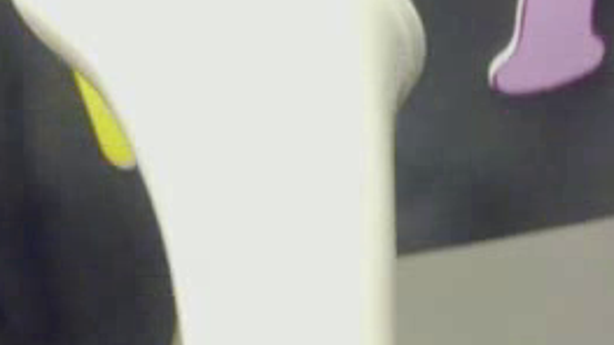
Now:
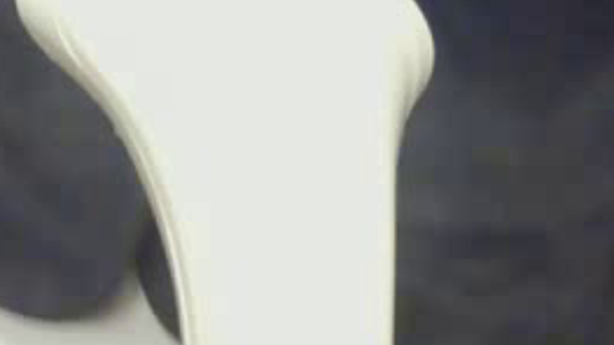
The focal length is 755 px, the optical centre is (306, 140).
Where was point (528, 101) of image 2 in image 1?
out of view
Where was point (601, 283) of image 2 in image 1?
out of view
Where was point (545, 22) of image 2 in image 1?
out of view
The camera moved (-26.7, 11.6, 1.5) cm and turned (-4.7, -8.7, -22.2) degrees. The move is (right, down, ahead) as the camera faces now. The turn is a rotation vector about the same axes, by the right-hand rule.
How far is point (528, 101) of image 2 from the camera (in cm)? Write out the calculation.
Same point in image 1: out of view, so can't triangulate
Depth: about 27.5 cm
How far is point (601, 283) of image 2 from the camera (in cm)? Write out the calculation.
Same point in image 1: out of view, so can't triangulate
Depth: about 30.6 cm
